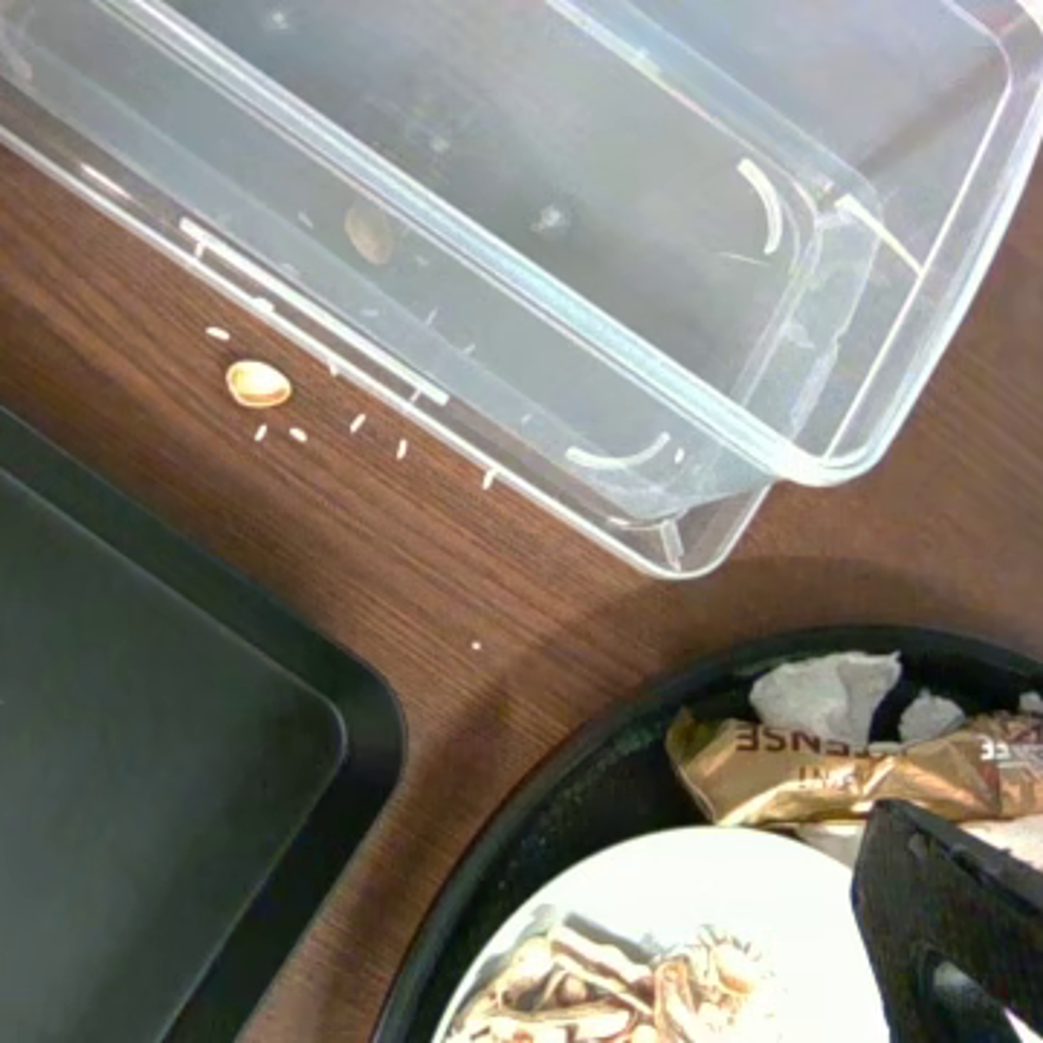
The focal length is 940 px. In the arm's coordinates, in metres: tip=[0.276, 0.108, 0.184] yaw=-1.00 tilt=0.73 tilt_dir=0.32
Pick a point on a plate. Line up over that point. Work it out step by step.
Plate: at (737, 882)
Where the gripper would land: (265, 792)
Gap right in the picture ≈ 0.142 m
Gap up in the picture ≈ -0.026 m
Picture right, in the arm's axes = (cos(yaw), sin(yaw)) = (cos(-1.00), sin(-1.00)) = (0.540, -0.841)
Picture up, in the arm's axes = (-sin(yaw), cos(yaw)) = (0.841, 0.540)
Move = gap right · picture right + gap up · picture up = 0.142 · (0.540, -0.841) + (-0.026) · (0.841, 0.540) = (0.055, -0.133) m
New position = tip + move = (0.276, 0.108) + (0.055, -0.133) = (0.331, -0.025) m
Distance to move = √(0.055² + (-0.133)²) = 0.144 m
Already lined up (within 0.02 m)? 0.144 ≥ 0.02, so no
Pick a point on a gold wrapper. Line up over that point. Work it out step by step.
Gold wrapper: at (1021, 766)
Where the gripper would land: (265, 792)
Gap right in the picture ≈ 0.224 m
Gap up in the picture ≈ 0.008 m
Picture right, in the arm's axes = (cos(yaw), sin(yaw)) = (cos(-1.00), sin(-1.00)) = (0.540, -0.841)
Picture up, in the arm's axes = (-sin(yaw), cos(yaw)) = (0.841, 0.540)
Move = gap right · picture right + gap up · picture up = 0.224 · (0.540, -0.841) + 0.008 · (0.841, 0.540) = (0.128, -0.184) m
New position = tip + move = (0.276, 0.108) + (0.128, -0.184) = (0.404, -0.076) m
Distance to move = √(0.128² + (-0.184)²) = 0.224 m
Already lined up (within 0.02 m)? 0.224 ≥ 0.02, so no
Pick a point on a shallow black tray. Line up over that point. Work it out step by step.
Shallow black tray: at (601, 795)
Where the gripper would land: (265, 792)
Gap right in the picture ≈ 0.105 m
Gap up in the picture ≈ -0.001 m
Picture right, in the arm's axes = (cos(yaw), sin(yaw)) = (cos(-1.00), sin(-1.00)) = (0.540, -0.841)
Picture up, in the arm's axes = (-sin(yaw), cos(yaw)) = (0.841, 0.540)
Move = gap right · picture right + gap up · picture up = 0.105 · (0.540, -0.841) + (-0.001) · (0.841, 0.540) = (0.056, -0.089) m
New position = tip + move = (0.276, 0.108) + (0.056, -0.089) = (0.332, 0.019) m
Distance to move = √(0.056² + (-0.089)²) = 0.105 m
Already lined up (within 0.02 m)? 0.105 ≥ 0.02, so no
